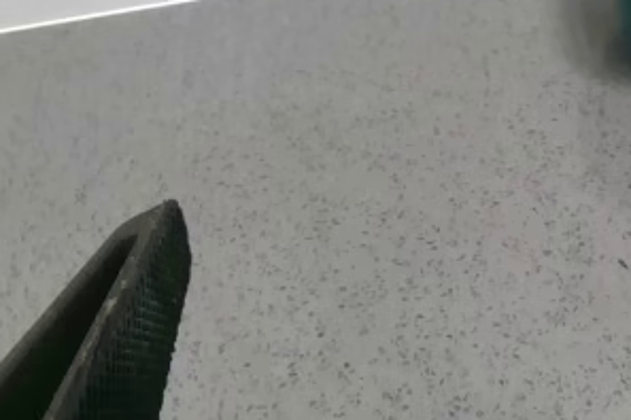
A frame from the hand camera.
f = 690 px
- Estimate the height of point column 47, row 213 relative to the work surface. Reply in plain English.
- Measured up from the work surface, point column 47, row 213 is at 0 millimetres.
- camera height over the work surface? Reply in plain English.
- The camera is 268 millimetres above the work surface.
